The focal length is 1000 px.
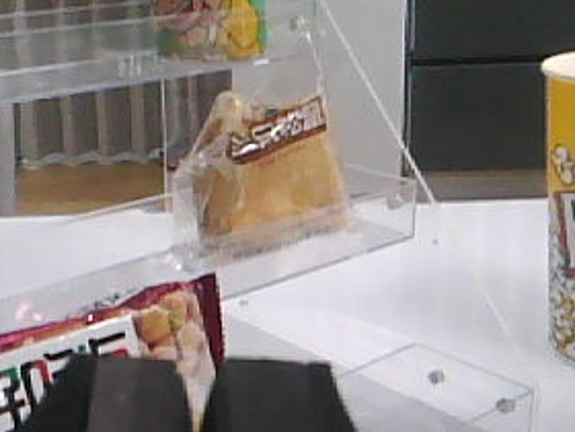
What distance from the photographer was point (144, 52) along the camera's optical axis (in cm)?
51.9

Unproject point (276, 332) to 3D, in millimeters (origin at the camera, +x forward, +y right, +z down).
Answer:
(686, -8, 79)

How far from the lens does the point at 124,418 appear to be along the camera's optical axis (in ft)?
0.33

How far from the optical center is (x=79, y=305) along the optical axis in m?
0.41

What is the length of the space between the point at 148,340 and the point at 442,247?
48.7 centimetres

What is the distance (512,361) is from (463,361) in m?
0.03

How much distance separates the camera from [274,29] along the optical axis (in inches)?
22.69

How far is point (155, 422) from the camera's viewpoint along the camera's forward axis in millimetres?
102

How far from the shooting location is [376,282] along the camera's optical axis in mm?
771

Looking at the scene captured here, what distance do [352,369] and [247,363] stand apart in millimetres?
521

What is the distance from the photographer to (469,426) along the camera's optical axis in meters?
0.56

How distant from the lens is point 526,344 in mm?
667

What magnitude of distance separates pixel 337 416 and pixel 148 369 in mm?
22

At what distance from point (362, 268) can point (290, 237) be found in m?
0.30

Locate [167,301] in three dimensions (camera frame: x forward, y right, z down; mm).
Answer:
(406, -49, 35)

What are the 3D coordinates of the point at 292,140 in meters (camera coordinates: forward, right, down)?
(0.498, 0.002, -0.037)

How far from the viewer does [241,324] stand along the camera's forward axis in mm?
703
